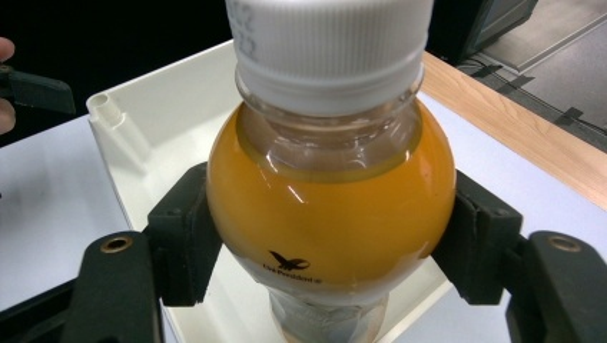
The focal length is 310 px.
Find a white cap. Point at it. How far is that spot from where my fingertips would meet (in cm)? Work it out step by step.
Where the fingertips would meet: pixel (327, 189), depth: about 11.2 cm
White cap: pixel (329, 53), depth: about 4.6 cm
Ahead = object depth - fingertip depth = 4.6 - 11.2 = -6.6 cm
Right of the fingertips: about -0.5 cm
Down from the fingertips: about -2.4 cm
Total distance = sqrt(ahead^2 + right^2 + down^2) = sqrt((-6.6)^2 + (-0.5)^2 + (-2.4)^2) = 7.0 cm
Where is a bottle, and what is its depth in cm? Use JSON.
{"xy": [331, 167], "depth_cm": 6.1}
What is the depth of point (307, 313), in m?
0.097
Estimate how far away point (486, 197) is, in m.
0.079
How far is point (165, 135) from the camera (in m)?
0.334
